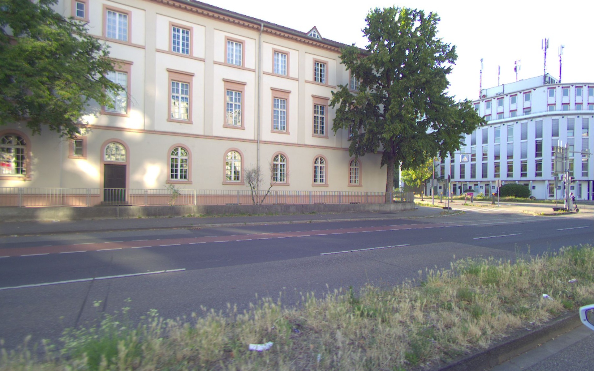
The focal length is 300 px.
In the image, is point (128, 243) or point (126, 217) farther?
point (126, 217)

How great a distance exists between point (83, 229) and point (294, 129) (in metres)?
15.6

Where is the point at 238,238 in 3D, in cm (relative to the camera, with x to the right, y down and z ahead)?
(-187, 149, 936)

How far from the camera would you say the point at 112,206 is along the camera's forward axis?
560 inches

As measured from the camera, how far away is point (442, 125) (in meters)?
23.7

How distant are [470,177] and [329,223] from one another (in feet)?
217

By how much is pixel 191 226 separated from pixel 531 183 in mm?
69509

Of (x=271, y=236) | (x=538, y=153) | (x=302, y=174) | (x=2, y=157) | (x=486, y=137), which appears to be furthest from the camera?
(x=486, y=137)

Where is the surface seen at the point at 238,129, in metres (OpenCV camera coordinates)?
(-4.25, -3.94, 21.46)

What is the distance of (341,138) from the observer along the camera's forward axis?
84.4ft

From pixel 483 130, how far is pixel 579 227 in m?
62.3

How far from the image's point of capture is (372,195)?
27.2 metres

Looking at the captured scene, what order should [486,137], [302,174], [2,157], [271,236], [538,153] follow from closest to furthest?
[271,236] < [2,157] < [302,174] < [538,153] < [486,137]

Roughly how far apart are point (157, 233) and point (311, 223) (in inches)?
257

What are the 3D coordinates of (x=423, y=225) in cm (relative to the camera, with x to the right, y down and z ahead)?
(543, 159, 1335)

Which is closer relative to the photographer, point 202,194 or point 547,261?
point 547,261

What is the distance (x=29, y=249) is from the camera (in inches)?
295

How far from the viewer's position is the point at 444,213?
21908 millimetres

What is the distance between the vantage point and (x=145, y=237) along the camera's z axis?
945 centimetres

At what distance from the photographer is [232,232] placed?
10867mm

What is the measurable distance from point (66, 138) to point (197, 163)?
698cm

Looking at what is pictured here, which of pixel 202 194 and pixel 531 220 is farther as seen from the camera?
pixel 202 194

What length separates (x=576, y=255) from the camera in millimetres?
5535
